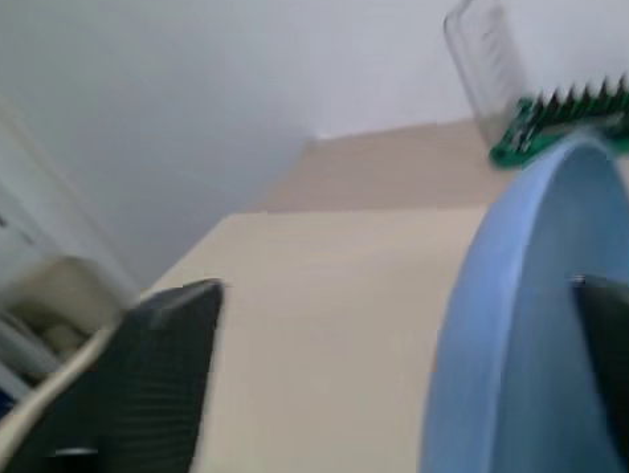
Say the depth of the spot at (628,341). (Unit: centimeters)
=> The spot at (628,341) sits about 7.8 centimeters away.
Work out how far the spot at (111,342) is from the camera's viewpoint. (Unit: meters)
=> Looks like 0.072 meters.
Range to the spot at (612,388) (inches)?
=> It's roughly 3.2 inches from the lens.
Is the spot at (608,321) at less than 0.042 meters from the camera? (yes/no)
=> no
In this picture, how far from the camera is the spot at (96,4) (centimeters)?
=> It's roughly 87.4 centimeters from the lens.
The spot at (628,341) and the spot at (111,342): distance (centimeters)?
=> roughly 7.7 centimeters
